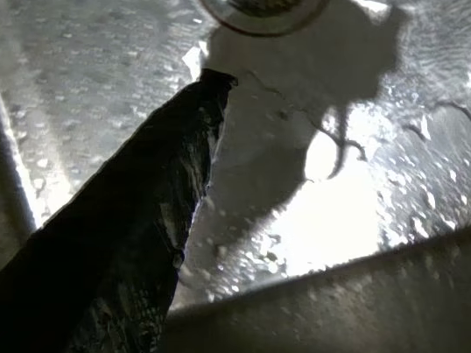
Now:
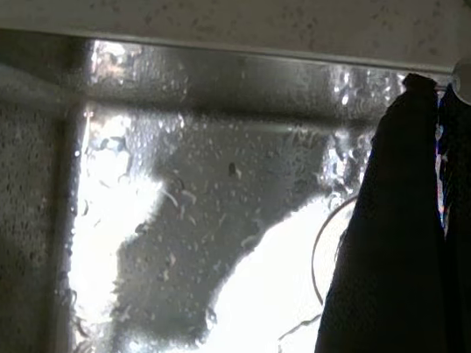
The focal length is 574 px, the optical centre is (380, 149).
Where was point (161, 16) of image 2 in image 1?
out of view
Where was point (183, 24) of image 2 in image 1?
out of view
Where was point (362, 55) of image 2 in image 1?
out of view
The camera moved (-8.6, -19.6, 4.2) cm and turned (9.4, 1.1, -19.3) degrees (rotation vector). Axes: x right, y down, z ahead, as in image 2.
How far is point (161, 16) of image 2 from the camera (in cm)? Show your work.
In image 1: out of view, so can't triangulate
Estimated depth ≈ 21.4 cm
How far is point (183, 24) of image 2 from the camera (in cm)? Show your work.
In image 1: out of view, so can't triangulate
Estimated depth ≈ 21.5 cm
